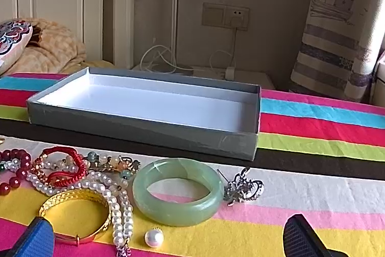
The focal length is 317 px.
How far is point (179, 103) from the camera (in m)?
0.468
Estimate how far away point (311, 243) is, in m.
0.089
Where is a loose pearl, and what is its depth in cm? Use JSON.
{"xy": [153, 238], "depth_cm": 22.1}
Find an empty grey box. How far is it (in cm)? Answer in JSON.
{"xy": [142, 127], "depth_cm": 35.0}
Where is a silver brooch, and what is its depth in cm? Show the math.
Location: (242, 188)
Edges: (227, 204), (253, 179)
Span in pixels = √((253 − 227)² + (204 − 179)²) = 36 px
Real span ≈ 3.3 cm
Depth = focal length × real span / span in pixels = 317 × 3.3 / 36 = 29.1 cm
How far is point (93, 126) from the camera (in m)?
0.368
